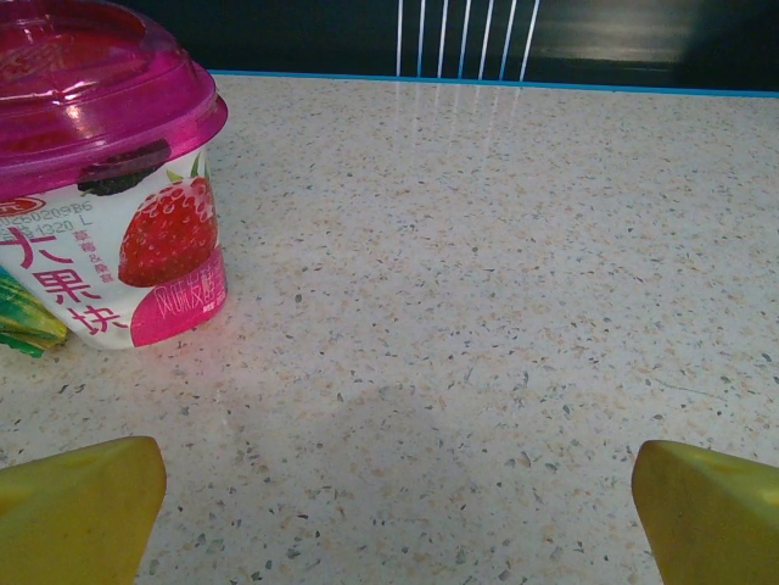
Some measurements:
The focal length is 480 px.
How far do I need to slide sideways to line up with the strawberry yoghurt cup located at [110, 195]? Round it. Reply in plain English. Should be 3 inches left.
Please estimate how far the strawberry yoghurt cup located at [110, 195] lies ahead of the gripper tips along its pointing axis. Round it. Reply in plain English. The strawberry yoghurt cup located at [110, 195] is 3 inches ahead.
